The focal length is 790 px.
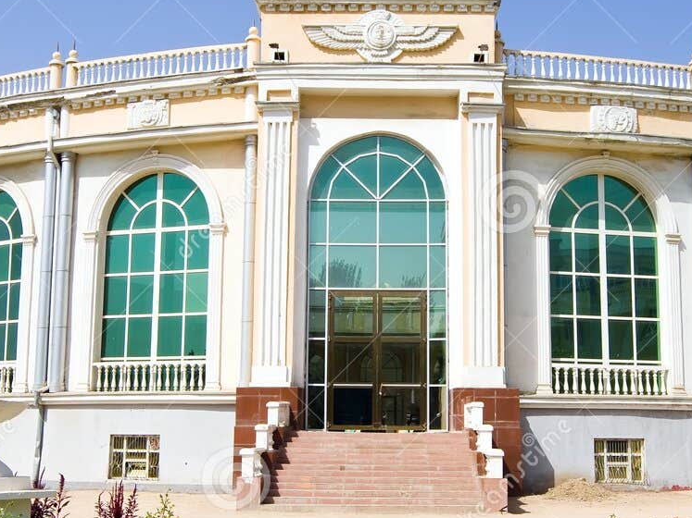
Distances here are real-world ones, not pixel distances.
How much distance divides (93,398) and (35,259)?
4107 millimetres

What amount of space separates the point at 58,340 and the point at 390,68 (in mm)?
10089

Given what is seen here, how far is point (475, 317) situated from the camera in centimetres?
1707

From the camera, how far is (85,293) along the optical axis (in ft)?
64.0

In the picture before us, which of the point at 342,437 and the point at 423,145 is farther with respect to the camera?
the point at 423,145

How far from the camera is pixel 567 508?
14455 millimetres

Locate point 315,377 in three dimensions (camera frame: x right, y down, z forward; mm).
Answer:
(-694, 2728, 17850)

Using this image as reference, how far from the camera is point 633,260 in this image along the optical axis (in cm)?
1933

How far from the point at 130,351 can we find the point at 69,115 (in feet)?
20.1

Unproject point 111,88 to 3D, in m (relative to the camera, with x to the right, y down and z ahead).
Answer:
(-5.63, -4.04, 19.98)

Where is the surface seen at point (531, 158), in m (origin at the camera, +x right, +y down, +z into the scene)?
(4.46, -2.37, 19.26)

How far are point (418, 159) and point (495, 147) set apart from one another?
1806mm

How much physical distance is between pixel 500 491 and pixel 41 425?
10955 mm

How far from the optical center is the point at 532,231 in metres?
18.8

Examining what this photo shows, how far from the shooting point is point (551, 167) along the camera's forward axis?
19296mm

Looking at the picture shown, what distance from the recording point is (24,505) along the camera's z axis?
704 centimetres

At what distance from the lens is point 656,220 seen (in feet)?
64.4

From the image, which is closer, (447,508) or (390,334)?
(447,508)

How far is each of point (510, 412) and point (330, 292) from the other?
5.06 meters

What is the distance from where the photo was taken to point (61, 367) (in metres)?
18.9

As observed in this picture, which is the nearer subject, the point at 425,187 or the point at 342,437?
the point at 342,437
